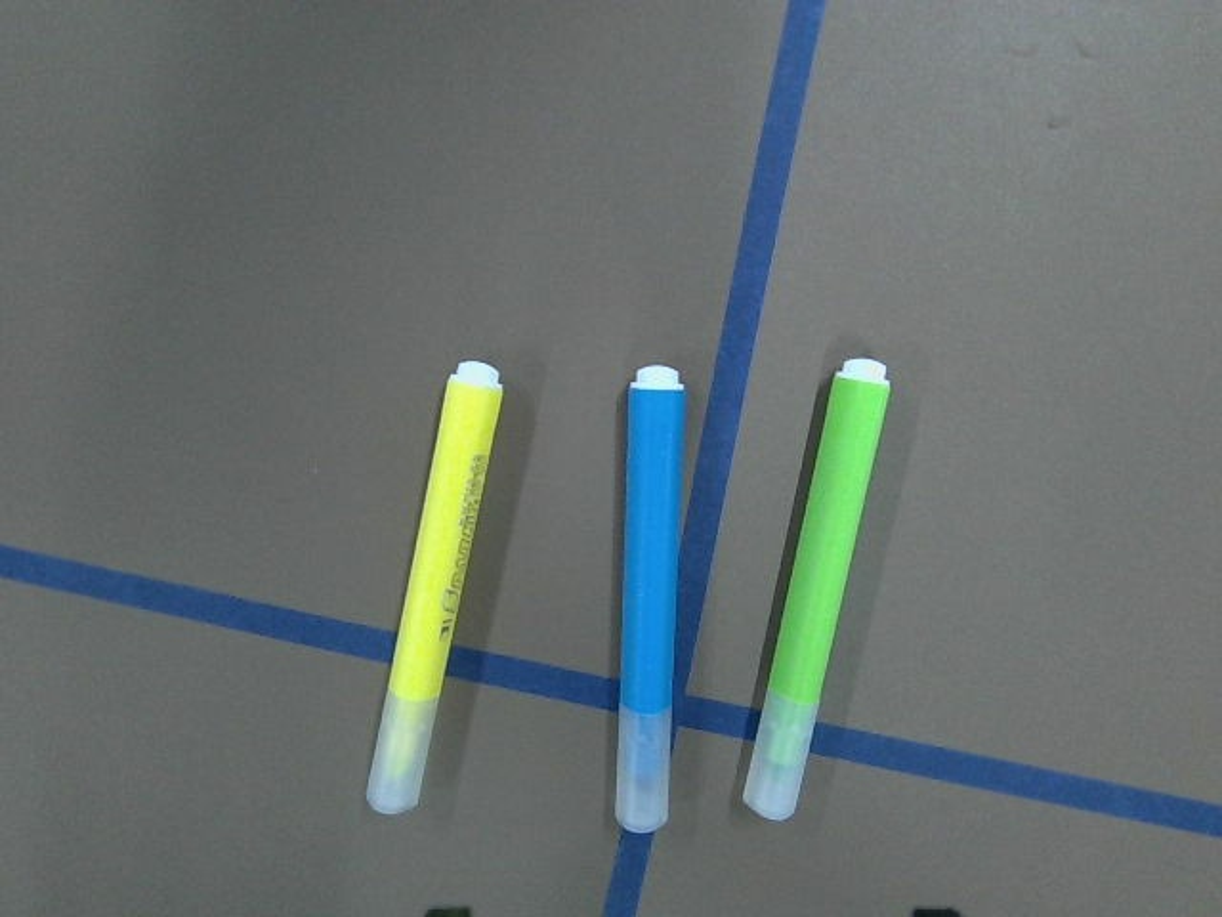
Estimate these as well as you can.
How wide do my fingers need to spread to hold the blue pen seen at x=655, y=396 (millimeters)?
15 mm
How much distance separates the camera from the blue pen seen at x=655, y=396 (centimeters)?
24.2 cm
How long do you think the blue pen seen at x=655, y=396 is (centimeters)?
13.5 cm
